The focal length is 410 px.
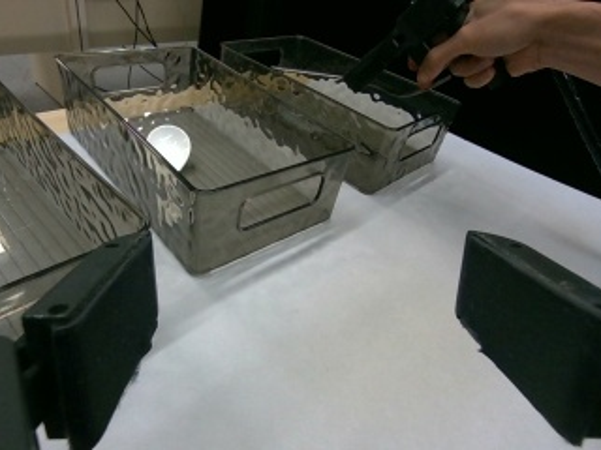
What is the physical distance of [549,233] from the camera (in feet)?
1.459

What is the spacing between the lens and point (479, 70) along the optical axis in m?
0.381

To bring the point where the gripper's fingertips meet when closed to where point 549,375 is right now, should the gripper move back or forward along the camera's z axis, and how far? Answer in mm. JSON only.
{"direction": "back", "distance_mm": 41}

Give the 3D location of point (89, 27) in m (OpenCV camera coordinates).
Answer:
(-0.613, -0.576, 1.140)

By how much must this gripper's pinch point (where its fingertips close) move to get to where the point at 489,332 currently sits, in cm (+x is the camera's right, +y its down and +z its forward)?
(3.7, 1.5, -2.6)

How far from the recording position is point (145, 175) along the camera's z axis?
0.298 metres

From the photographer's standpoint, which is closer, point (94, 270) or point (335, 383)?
point (94, 270)

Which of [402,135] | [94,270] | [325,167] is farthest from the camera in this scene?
[402,135]

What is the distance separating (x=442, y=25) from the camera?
366mm

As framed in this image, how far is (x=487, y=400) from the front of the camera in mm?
265

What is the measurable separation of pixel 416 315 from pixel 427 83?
22.6 centimetres

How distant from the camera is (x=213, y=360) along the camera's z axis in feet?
0.802

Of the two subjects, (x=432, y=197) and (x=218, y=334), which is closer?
(x=218, y=334)

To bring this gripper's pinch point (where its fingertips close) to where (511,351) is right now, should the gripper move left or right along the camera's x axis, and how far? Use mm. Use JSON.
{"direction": "right", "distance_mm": 38}

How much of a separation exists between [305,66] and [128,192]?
0.368 meters

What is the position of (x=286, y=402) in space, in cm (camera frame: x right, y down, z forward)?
(-0.8, 10.2, 23.4)

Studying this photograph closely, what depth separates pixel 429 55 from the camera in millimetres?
381

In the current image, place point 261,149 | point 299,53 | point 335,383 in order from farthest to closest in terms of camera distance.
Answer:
point 299,53 → point 261,149 → point 335,383

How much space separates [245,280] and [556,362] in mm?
246

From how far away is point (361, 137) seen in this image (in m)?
0.409

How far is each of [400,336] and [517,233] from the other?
0.715ft

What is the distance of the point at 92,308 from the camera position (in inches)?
2.66

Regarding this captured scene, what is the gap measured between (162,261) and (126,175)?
0.084m

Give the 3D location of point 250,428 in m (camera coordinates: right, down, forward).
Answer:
(-0.027, 0.110, 0.219)

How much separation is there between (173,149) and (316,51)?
297mm

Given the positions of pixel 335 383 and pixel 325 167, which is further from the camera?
pixel 325 167

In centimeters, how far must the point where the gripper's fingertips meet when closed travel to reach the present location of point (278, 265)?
21.1
